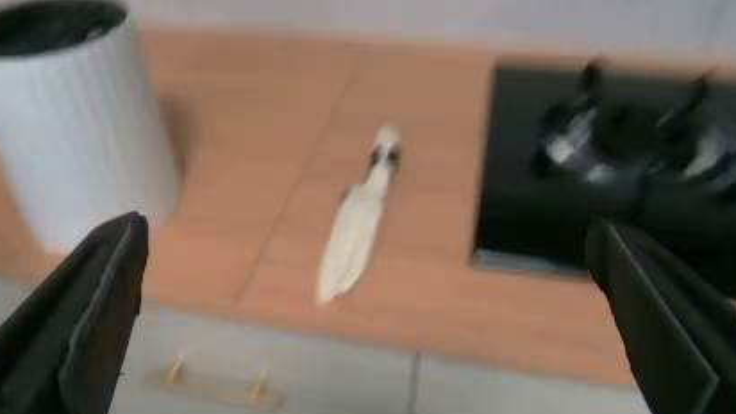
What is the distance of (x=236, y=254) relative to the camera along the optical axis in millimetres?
570

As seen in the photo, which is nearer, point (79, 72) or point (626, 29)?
point (79, 72)

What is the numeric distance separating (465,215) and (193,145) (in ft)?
1.118

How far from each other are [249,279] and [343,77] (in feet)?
1.251

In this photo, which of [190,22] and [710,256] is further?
[190,22]

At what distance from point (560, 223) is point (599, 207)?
0.046 meters

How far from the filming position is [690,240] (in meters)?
0.563

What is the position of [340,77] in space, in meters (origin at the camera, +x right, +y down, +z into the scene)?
(-0.040, -0.179, 0.825)

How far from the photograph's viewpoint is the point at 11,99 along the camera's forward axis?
439 mm

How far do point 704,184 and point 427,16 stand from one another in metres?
0.480

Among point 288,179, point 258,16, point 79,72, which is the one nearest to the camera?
point 79,72

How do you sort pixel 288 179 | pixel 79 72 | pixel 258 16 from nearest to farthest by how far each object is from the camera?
pixel 79 72 < pixel 288 179 < pixel 258 16

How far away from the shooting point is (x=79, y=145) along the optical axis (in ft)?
1.609

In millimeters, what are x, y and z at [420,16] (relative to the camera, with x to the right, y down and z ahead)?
(79, -291, 924)

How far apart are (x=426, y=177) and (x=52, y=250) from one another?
0.388 meters

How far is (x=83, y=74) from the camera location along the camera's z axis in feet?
1.551

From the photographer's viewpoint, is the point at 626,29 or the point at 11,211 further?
the point at 626,29

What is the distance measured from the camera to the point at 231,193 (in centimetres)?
63.6

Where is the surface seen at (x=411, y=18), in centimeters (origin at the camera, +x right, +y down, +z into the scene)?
(6.5, -29.0, 92.8)

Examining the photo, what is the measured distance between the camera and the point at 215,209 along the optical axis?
617 millimetres

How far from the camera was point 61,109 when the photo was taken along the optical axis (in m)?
0.467

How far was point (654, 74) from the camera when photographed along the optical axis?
80.8cm

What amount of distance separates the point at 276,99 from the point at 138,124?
265 millimetres
